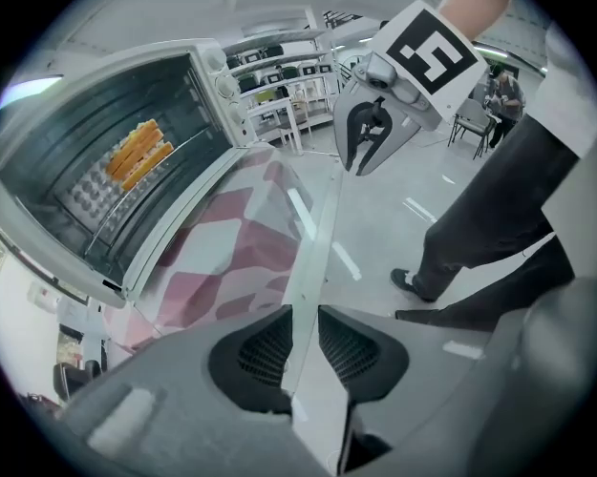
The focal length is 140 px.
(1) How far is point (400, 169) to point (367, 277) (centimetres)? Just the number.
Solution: 120.0
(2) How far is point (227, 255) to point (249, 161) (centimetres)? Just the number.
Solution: 21.1
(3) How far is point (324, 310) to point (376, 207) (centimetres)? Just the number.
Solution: 112.6
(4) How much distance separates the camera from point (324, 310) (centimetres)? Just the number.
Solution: 10.2
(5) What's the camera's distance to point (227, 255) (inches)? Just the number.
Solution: 5.6
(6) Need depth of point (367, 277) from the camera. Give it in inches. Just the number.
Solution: 30.7
